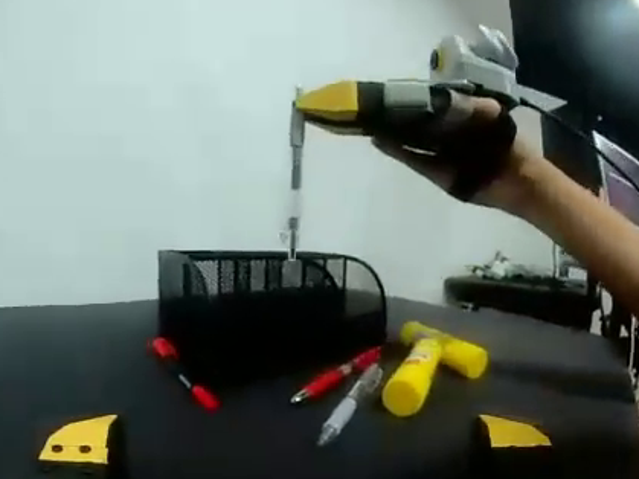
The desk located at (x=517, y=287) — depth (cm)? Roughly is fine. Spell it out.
One hundred eight centimetres.
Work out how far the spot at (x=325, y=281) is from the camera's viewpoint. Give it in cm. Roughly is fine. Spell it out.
Thirty-nine centimetres.
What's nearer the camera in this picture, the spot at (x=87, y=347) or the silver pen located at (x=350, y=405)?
The silver pen located at (x=350, y=405).
